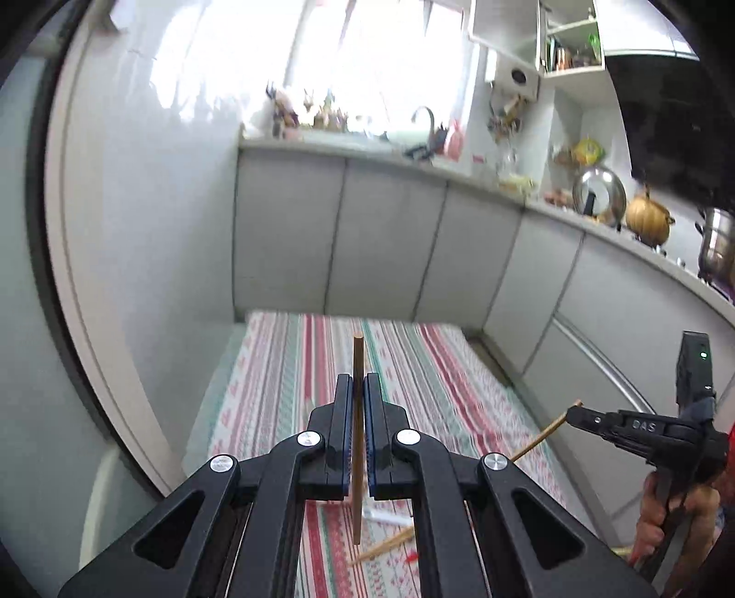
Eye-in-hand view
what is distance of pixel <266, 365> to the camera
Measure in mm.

about 550 millimetres

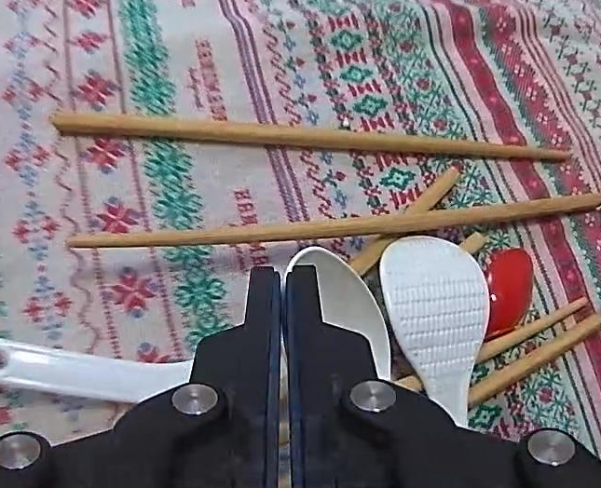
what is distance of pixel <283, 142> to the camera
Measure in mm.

about 234 millimetres

